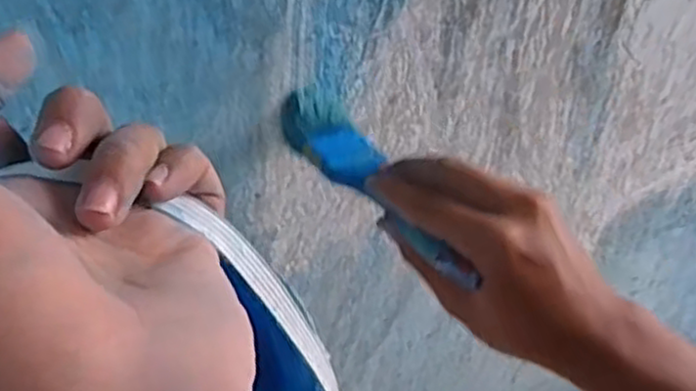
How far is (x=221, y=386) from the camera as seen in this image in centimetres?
17.5

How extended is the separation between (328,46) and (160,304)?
0.306 m

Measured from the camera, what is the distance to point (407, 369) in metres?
0.749

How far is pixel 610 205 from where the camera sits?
73.6 cm

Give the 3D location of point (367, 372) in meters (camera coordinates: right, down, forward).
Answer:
(0.018, 0.172, 0.716)

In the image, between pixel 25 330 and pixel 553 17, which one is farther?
pixel 553 17

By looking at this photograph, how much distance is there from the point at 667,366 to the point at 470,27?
251mm

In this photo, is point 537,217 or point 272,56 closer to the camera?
point 537,217

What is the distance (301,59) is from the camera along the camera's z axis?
1.504 feet

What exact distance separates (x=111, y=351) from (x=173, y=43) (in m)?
0.284

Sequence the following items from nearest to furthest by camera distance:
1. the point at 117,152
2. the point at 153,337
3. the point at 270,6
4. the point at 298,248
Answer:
the point at 153,337
the point at 117,152
the point at 270,6
the point at 298,248

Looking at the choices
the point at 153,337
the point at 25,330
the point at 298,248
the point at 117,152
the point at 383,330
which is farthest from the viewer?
the point at 383,330

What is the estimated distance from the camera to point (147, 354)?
0.165 m

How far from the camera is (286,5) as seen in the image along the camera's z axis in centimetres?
43.1

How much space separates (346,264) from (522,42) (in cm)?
22.1

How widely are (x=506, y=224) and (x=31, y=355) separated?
0.843 ft

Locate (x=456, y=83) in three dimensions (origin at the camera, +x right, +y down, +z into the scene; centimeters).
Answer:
(7.8, -8.1, 53.4)

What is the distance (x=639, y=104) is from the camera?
65.4 centimetres

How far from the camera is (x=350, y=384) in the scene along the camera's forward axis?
71.5 cm

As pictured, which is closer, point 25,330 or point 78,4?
point 25,330

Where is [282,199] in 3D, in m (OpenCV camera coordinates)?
(-0.046, 0.003, 0.525)

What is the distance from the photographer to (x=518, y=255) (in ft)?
1.186

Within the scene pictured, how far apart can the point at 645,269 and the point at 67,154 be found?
0.778 meters
